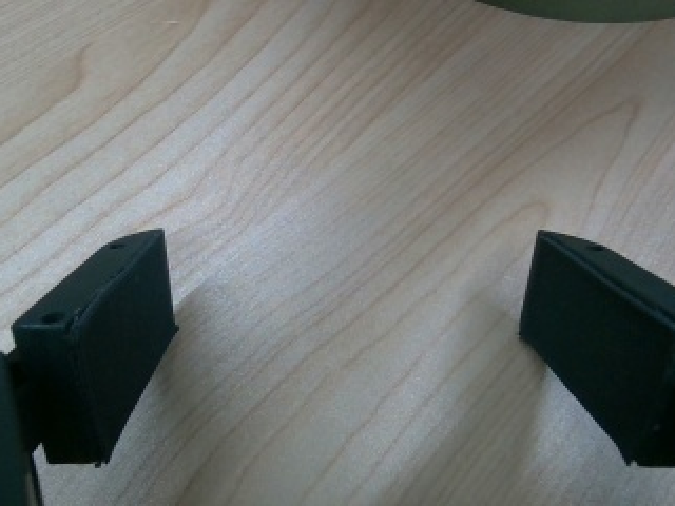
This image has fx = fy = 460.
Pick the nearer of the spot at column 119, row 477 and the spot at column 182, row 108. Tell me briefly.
The spot at column 119, row 477, it seems.
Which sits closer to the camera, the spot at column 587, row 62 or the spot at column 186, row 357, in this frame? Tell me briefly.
Should be the spot at column 186, row 357.
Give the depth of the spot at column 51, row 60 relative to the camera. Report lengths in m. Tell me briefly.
Roughly 0.132m.
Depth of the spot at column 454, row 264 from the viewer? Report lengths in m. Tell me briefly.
Estimated at 0.111m.
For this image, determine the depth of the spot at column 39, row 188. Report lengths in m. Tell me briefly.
0.113m or so.
